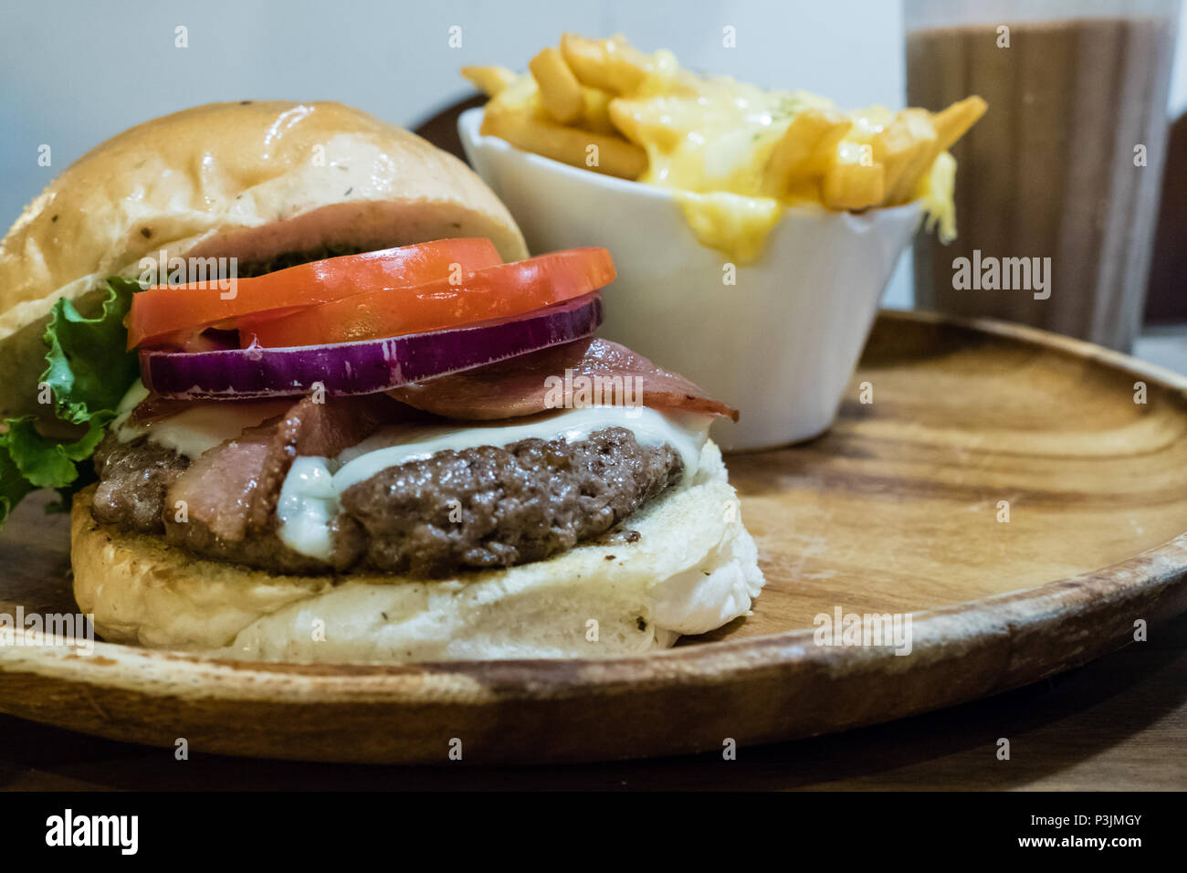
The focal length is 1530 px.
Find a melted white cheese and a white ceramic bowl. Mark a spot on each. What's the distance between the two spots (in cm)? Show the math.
Melted white cheese: pixel (423, 442), depth ≈ 24.5 cm
White ceramic bowl: pixel (689, 300), depth ≈ 33.6 cm
Gap across the image ≈ 5.7 cm
Depth gap = 33.6 - 24.5 = 9.1 cm
Straight-line distance = sqrt(gap across the image^2 + depth gap^2) = sqrt(5.7^2 + 9.1^2) = 10.7 cm
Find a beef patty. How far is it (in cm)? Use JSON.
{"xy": [420, 504], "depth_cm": 23.0}
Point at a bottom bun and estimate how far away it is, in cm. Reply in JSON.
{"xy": [437, 613], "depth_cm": 23.1}
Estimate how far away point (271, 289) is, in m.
0.251
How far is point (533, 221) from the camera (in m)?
0.345
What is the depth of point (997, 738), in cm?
22.8
